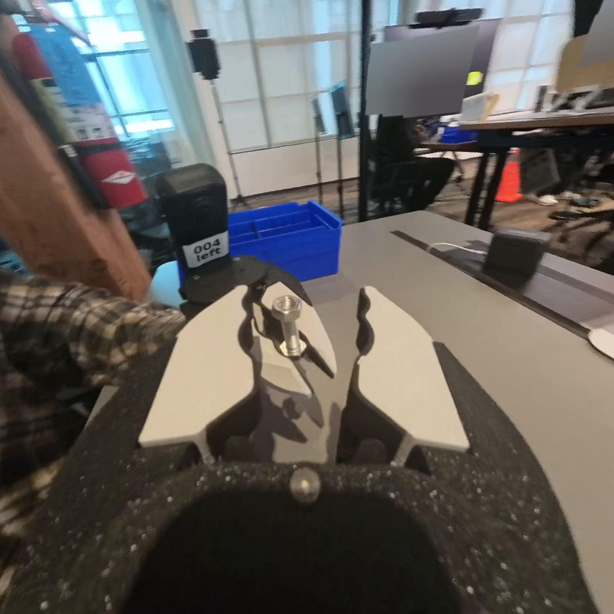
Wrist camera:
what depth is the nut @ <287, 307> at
~151 mm

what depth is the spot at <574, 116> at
~1243 mm

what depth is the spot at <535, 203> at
~2948 mm

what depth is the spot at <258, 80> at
~4087 mm

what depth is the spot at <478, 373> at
~286 mm

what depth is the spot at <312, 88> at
~4306 mm

